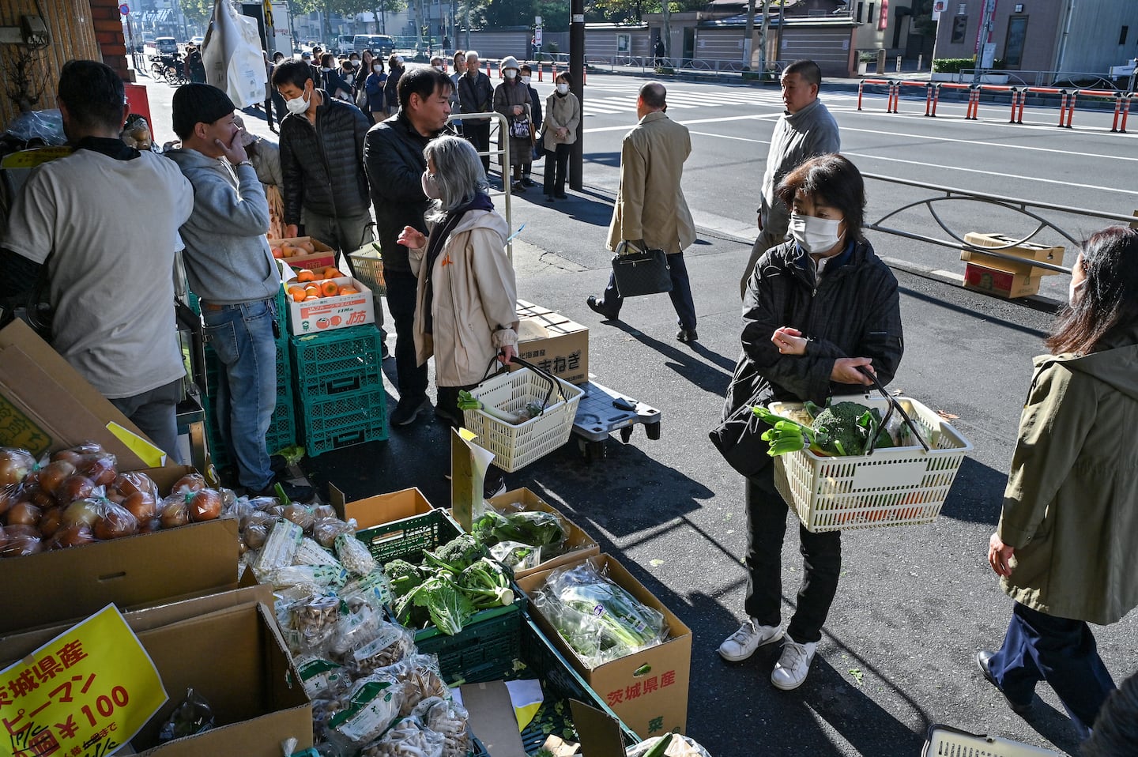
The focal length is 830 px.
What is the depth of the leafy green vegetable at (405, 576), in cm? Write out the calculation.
Edge pixels: (390, 586), (420, 567)
Real span ~ 14.3 cm
Span in pixels = sqrt((420 - 390)**2 + (586 - 567)**2) = 36 px
Depth = focal length * real span / span in pixels = 830 * 14.3 / 36 = 329.7 cm
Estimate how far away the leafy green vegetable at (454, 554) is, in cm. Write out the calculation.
Edge pixels: (424, 563), (476, 540)
Real span ~ 22.7 cm
Span in pixels = sqrt((476 - 424)**2 + (563 - 540)**2) = 57 px
Depth = focal length * real span / span in pixels = 830 * 22.7 / 57 = 330.5 cm
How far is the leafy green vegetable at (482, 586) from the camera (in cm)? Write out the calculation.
Edge pixels: (482, 558), (509, 605)
Real span ~ 20.1 cm
Span in pixels = sqrt((509 - 482)**2 + (605 - 558)**2) = 54 px
Depth = focal length * real span / span in pixels = 830 * 20.1 / 54 = 308.9 cm
